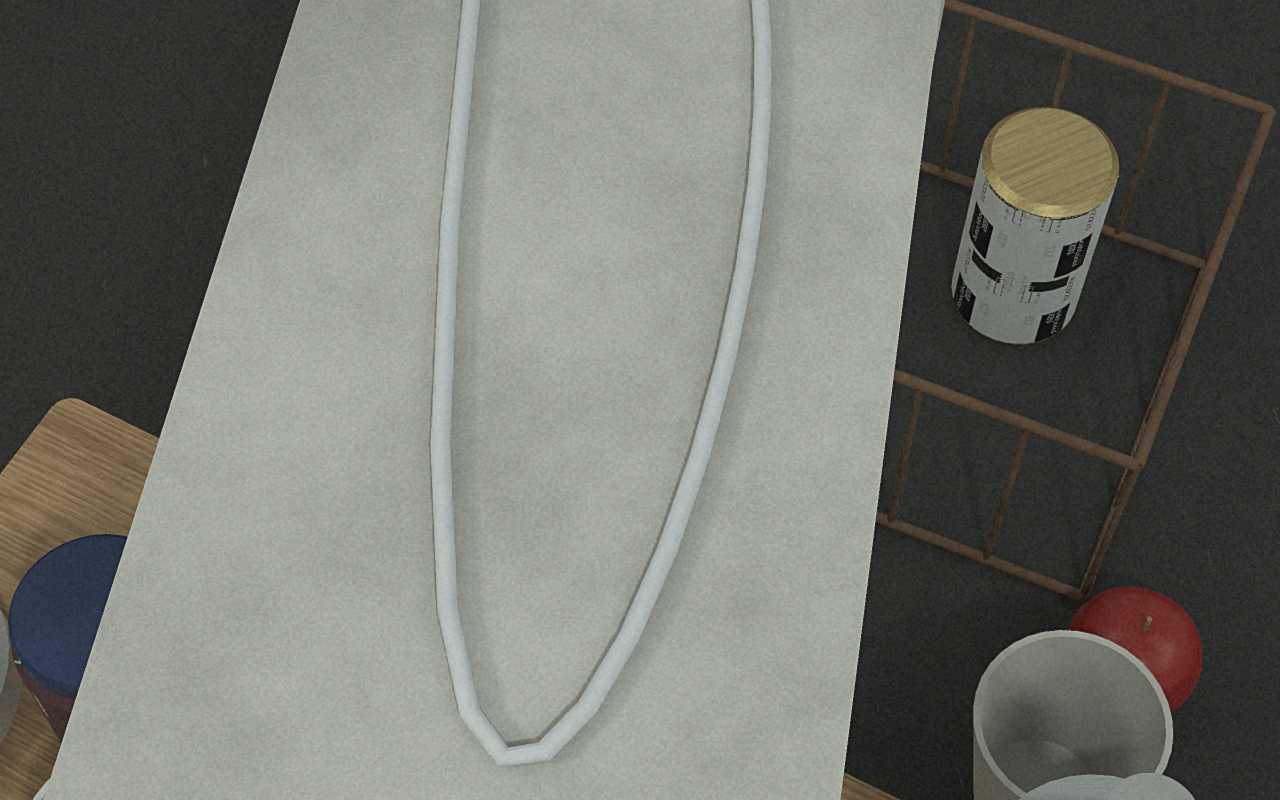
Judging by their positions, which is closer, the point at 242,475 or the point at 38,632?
the point at 242,475

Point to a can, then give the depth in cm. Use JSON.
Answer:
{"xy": [1033, 224], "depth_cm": 103.5}

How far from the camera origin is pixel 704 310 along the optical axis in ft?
1.586

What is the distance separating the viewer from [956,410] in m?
1.110

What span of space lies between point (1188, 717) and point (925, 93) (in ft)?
1.934

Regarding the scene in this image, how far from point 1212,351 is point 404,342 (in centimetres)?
73.8

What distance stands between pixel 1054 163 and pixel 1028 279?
0.212 feet

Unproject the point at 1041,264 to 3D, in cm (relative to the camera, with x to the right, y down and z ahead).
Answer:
(19.7, -6.6, 106.2)

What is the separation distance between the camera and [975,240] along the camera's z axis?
107.9 centimetres

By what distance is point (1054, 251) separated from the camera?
41.42 inches

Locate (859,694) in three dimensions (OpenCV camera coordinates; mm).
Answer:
(104, 140, 1031)

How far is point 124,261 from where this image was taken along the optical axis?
1.155 m

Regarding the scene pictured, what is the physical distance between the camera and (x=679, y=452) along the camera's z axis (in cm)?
46.5

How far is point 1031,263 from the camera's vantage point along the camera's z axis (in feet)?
3.484

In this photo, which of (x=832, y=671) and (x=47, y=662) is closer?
(x=832, y=671)

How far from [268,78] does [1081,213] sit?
1.537 feet

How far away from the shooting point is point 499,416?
46.9 centimetres

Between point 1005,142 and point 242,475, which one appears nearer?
point 242,475
